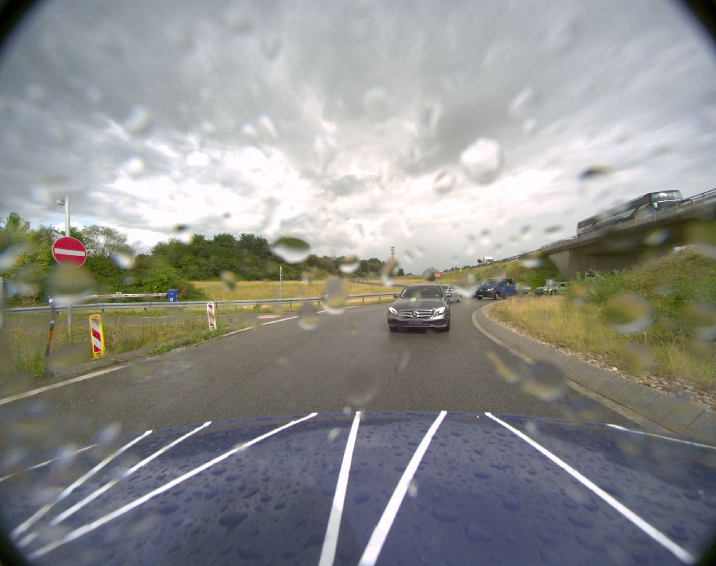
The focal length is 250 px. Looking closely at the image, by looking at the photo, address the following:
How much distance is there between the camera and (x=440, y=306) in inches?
301

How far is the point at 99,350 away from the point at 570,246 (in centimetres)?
4764

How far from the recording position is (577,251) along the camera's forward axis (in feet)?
119

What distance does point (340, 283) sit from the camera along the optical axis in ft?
223

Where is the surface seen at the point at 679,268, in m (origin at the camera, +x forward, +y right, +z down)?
(11.05, 14.06, -0.75)

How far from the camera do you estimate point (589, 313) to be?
8.59m

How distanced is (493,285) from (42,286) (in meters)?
37.5

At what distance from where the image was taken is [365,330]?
8.89m

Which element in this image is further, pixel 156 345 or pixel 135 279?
pixel 135 279

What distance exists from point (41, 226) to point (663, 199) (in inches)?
2382

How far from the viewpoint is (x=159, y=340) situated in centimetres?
630

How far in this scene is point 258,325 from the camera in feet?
35.5

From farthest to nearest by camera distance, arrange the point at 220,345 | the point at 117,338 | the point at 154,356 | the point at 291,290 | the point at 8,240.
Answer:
the point at 291,290 > the point at 8,240 > the point at 220,345 > the point at 117,338 > the point at 154,356

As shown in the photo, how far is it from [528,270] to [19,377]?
50.4 m

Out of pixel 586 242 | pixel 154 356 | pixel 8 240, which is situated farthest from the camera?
pixel 586 242

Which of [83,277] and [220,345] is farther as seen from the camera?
[83,277]

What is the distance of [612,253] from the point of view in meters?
35.0

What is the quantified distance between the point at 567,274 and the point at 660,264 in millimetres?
28833

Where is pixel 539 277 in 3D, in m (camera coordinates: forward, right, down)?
(39.51, 28.37, -1.39)

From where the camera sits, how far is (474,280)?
213 ft

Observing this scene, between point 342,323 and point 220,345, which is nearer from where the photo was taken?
point 220,345

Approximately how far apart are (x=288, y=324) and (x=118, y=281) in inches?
961

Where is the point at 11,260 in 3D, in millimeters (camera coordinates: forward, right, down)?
(19452, -26889, -1968)
